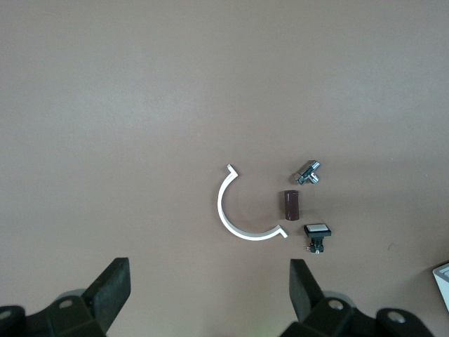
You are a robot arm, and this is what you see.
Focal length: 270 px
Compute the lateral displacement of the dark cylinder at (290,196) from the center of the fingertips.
144 mm to the right
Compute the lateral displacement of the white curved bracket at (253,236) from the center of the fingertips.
67 mm to the right
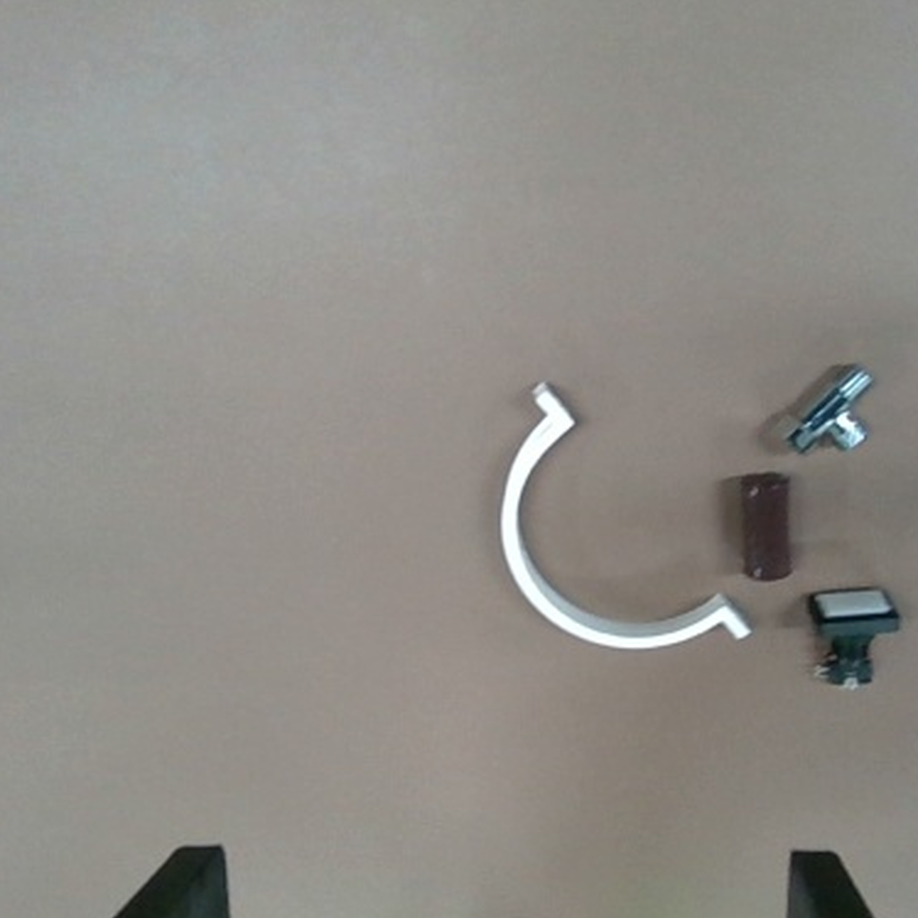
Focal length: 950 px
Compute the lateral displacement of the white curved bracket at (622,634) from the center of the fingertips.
44 mm to the right
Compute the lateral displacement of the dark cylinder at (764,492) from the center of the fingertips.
126 mm to the right
